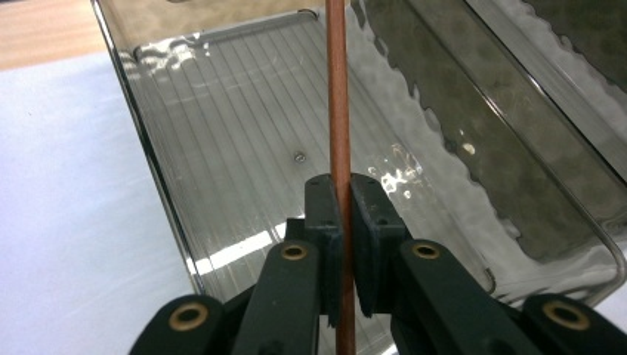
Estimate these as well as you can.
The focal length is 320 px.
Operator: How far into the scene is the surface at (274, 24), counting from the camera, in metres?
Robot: 0.260 metres
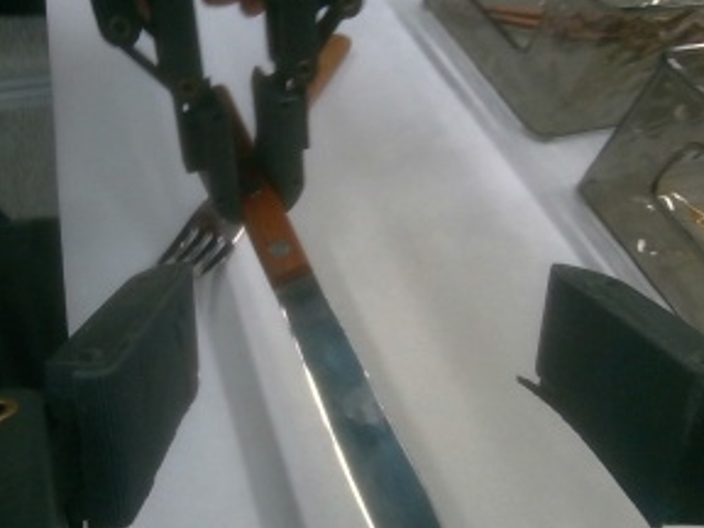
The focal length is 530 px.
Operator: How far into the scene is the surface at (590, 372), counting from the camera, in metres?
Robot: 0.089 metres
